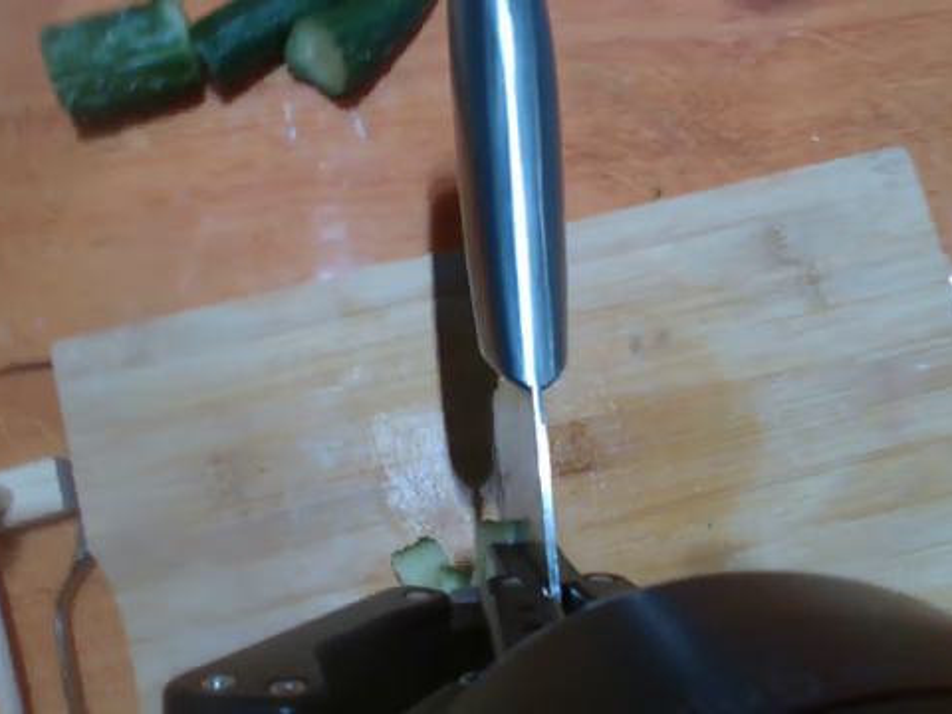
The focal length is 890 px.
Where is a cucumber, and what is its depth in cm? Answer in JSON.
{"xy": [123, 66], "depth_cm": 33.6}
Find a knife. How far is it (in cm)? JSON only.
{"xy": [520, 240], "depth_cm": 17.6}
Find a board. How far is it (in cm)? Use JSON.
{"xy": [770, 415], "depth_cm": 32.2}
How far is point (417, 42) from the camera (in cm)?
36.7
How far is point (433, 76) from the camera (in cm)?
36.4
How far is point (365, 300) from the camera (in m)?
0.34
